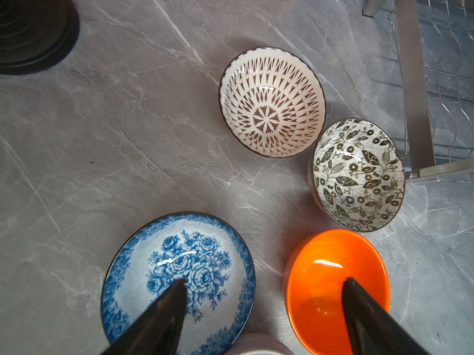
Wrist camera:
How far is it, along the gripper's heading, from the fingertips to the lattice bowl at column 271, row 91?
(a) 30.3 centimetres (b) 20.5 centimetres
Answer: (b) 20.5 centimetres
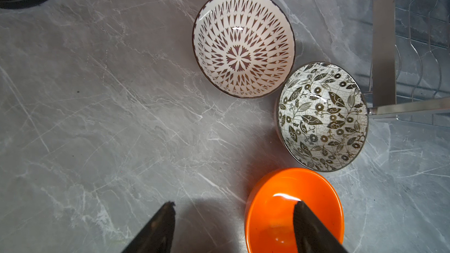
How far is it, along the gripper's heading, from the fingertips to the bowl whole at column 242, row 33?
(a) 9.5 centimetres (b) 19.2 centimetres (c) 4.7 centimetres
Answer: (b) 19.2 centimetres
